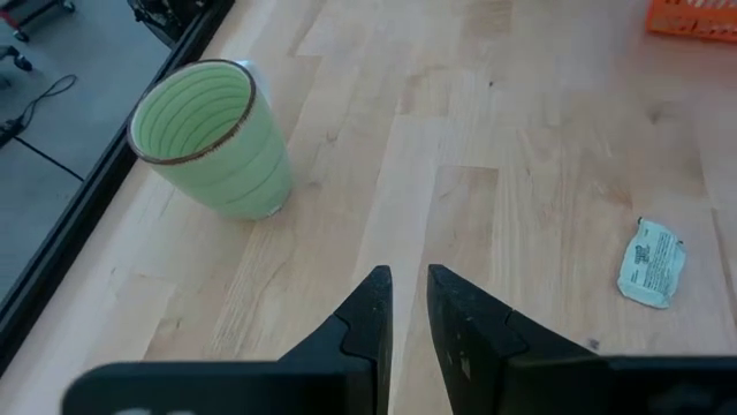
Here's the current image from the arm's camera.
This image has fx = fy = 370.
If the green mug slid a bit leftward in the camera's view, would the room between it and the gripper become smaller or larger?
larger
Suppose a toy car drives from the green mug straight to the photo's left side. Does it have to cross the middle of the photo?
no
